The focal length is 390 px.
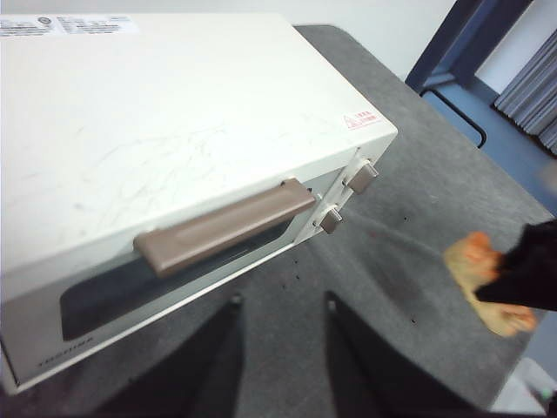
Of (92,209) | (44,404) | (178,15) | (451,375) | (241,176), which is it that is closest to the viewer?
(92,209)

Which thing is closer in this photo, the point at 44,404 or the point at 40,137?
the point at 40,137

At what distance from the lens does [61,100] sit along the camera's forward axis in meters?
0.257

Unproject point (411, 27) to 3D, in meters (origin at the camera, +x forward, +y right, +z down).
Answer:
(1.333, 0.423, -0.611)

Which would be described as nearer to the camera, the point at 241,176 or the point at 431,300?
the point at 241,176

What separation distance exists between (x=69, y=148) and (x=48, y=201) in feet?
0.135

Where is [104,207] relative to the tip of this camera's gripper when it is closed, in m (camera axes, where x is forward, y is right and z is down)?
(0.096, -0.101, -0.031)

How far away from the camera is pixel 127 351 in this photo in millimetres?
369

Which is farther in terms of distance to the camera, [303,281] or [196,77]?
[303,281]

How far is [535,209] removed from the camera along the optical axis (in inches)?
32.19

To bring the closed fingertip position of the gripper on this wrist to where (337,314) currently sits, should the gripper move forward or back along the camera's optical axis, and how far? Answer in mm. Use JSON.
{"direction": "back", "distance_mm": 21}

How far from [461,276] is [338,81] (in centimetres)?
24.1

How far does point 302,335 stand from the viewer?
0.443 meters

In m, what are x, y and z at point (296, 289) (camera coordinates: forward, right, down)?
(0.479, 0.014, 0.097)

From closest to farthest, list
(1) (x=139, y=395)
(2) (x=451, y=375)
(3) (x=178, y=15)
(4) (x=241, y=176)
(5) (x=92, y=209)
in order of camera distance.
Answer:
(1) (x=139, y=395) < (5) (x=92, y=209) < (4) (x=241, y=176) < (3) (x=178, y=15) < (2) (x=451, y=375)

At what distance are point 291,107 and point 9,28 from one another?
0.718 feet

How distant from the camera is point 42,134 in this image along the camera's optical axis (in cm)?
23.5

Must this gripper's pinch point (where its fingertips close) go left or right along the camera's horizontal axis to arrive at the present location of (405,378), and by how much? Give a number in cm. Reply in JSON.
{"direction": "right", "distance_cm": 2.1}

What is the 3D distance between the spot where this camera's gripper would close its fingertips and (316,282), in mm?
380

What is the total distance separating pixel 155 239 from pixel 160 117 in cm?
9.6

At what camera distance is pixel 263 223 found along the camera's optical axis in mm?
270

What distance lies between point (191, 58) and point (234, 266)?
202mm

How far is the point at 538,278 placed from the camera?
0.340 meters

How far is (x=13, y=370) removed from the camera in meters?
0.264

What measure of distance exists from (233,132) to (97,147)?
3.75 inches

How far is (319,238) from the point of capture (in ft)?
1.796

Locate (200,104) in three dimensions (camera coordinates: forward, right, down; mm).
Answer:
(305, -65, -81)
